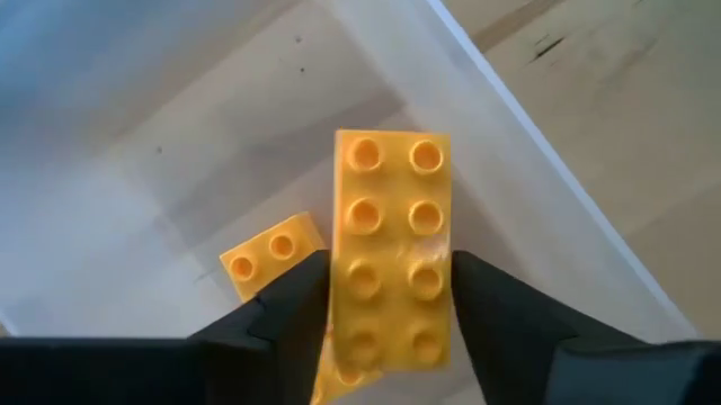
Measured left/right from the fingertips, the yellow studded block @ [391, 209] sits 2 millimetres left.
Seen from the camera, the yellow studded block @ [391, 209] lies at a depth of 98 millimetres.
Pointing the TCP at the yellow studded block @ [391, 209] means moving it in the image up.
